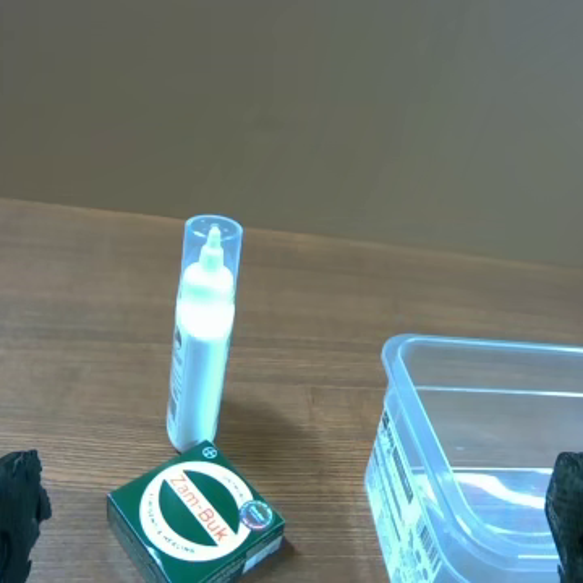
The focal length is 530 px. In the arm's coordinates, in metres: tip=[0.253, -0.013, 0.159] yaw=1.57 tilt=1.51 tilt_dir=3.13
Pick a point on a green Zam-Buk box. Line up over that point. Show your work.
Green Zam-Buk box: at (195, 525)
Spot straight below the gripper: below the picture
Offset right in the picture ≈ -0.024 m
Offset up in the picture ≈ 0.097 m
Picture right, in the arm's axes = (cos(yaw), sin(yaw)) = (cos(1.57), sin(1.57)) = (0.001, 1.000)
Picture up, in the arm's axes = (-sin(yaw), cos(yaw)) = (-1.000, 0.001)
Move = offset right · picture right + offset up · picture up = -0.024 · (0.001, 1.000) + 0.097 · (-1.000, 0.001) = (-0.097, -0.024) m
Goal = tip + move = (0.253, -0.013) + (-0.097, -0.024) = (0.156, -0.037) m
Length of the move = √((-0.097)² + (-0.024)²) = 0.100 m
Lined up already (within 0.02 m)? 0.100 ≥ 0.02, so no
